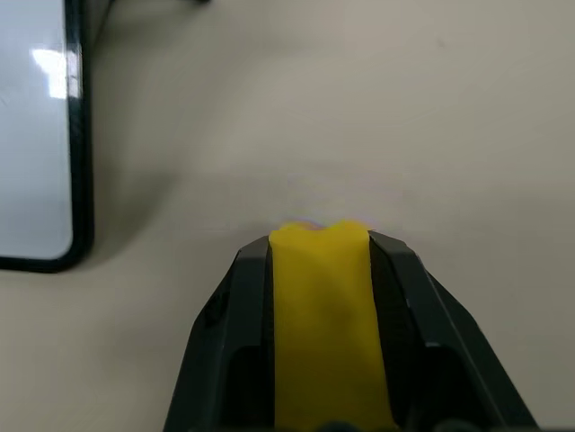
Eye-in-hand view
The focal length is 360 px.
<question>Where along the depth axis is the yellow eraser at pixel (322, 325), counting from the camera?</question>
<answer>8.1 centimetres</answer>
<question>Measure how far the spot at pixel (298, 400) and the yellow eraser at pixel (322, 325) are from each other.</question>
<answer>1.7 centimetres</answer>
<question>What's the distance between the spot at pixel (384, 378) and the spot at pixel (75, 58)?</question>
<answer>10.9 centimetres</answer>
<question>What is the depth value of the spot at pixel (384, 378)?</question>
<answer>7.5 centimetres</answer>
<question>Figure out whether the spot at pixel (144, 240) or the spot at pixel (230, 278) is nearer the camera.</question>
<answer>the spot at pixel (230, 278)</answer>
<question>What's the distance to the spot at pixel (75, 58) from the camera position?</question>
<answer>9.2 centimetres</answer>
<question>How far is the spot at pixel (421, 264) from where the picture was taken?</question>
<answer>7.4 centimetres</answer>
